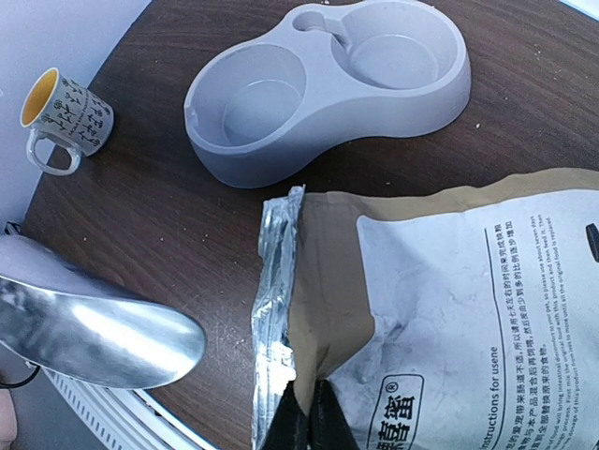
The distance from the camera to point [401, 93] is 9.6 inches.
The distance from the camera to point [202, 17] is 15.7 inches.
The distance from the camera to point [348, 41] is 11.7 inches.
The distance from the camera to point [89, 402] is 12.1 inches.
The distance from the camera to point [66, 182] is 15.5 inches.
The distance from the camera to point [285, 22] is 11.5 inches.
